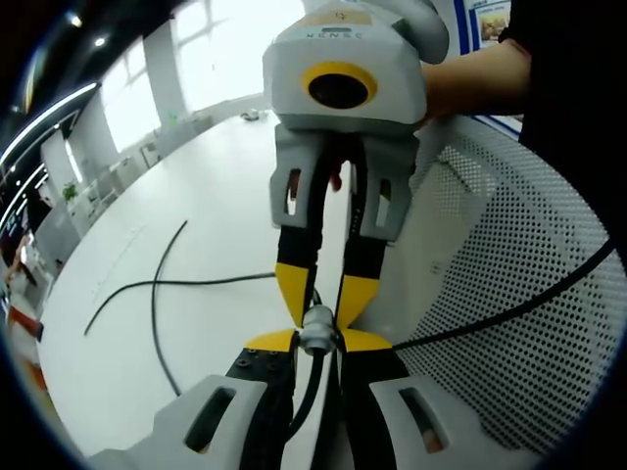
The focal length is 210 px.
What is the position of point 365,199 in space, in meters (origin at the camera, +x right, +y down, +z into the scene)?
(0.026, -0.020, 0.108)

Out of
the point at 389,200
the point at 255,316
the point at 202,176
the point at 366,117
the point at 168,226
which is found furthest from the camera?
the point at 202,176

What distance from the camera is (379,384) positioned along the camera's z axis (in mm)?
53

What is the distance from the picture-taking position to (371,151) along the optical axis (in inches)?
4.04

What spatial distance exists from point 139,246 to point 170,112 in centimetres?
263.8

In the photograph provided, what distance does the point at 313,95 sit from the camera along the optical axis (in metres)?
0.067

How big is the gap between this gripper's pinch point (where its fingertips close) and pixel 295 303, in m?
0.025

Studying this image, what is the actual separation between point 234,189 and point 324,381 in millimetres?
482

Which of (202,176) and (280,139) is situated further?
(202,176)

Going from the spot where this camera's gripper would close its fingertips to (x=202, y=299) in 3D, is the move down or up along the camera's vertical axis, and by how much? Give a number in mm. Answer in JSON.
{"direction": "down", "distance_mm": 38}

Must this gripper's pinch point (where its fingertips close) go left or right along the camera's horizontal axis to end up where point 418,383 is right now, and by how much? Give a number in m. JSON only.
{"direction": "right", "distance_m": 0.029}

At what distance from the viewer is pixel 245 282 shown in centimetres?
29.2

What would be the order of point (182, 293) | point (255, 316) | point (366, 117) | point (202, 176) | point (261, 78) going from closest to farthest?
point (366, 117)
point (255, 316)
point (182, 293)
point (202, 176)
point (261, 78)

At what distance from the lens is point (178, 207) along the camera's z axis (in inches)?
19.15

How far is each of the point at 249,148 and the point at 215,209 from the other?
418 mm

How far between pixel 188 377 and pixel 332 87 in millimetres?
316

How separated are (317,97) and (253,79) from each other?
245.8 cm

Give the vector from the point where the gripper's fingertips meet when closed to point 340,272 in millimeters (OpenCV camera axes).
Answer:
(29, -7, 175)

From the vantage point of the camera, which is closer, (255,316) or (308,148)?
(308,148)

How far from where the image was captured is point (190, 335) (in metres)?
0.228

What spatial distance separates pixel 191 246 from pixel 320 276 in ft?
0.888

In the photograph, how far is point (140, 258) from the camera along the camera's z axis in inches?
13.77

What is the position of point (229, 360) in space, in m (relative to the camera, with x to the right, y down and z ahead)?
(-0.107, 0.153, 0.205)

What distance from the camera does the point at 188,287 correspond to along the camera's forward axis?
0.953ft

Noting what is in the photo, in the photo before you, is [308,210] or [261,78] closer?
[308,210]

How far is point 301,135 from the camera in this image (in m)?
0.109

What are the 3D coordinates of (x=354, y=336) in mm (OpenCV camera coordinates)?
(19, 53, 100)
